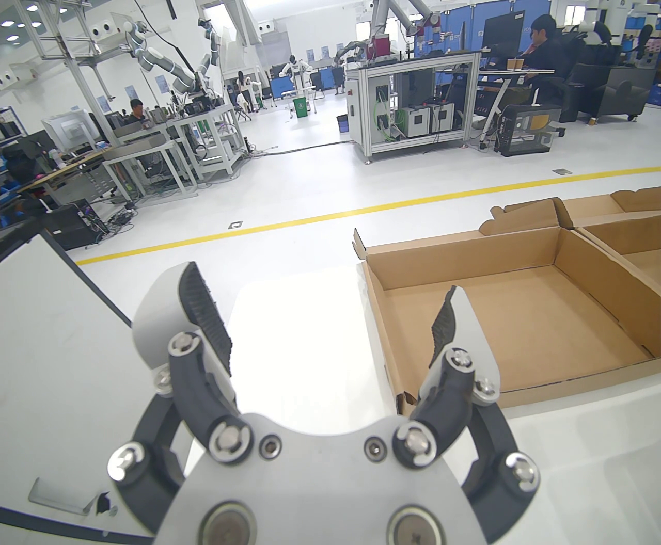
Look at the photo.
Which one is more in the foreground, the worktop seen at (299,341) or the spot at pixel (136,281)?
worktop seen at (299,341)
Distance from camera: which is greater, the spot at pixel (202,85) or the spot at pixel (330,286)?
spot at pixel (202,85)
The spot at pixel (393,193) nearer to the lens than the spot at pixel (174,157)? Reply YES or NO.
YES
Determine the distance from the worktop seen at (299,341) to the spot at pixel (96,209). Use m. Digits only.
4.37
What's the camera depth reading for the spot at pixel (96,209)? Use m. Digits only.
3.27
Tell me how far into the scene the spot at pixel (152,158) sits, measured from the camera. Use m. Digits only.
3.49
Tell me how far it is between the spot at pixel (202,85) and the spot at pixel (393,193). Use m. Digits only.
3.17
